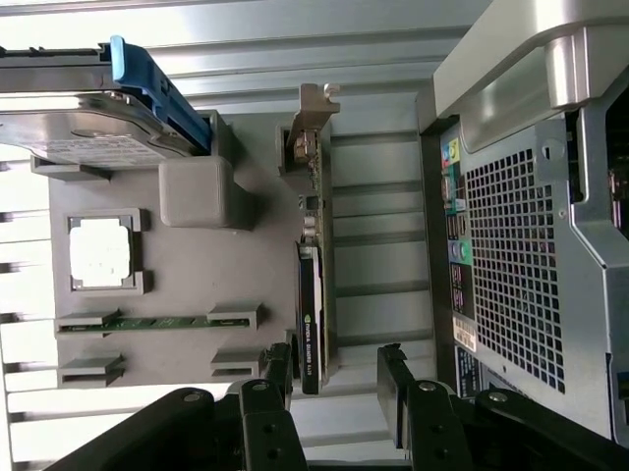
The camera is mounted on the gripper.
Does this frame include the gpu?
yes
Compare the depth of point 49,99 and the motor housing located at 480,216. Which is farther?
No motor housing in view, so I can't say.
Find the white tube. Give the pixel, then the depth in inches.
I'd need a view that shows the white tube, and this one doesn't.
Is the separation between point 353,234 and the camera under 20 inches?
yes
